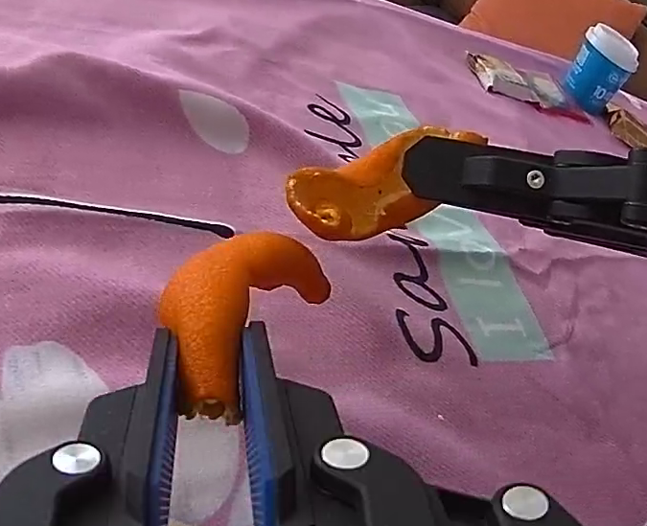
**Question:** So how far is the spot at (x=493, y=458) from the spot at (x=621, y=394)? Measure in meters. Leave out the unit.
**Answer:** 0.102

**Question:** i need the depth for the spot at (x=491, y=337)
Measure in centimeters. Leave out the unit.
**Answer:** 23.9

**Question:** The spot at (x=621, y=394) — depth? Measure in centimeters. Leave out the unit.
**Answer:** 25.7

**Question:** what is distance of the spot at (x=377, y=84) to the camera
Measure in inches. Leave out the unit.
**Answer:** 13.8

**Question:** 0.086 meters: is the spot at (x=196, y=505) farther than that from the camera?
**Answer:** yes

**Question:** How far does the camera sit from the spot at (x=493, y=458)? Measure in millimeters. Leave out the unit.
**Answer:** 200

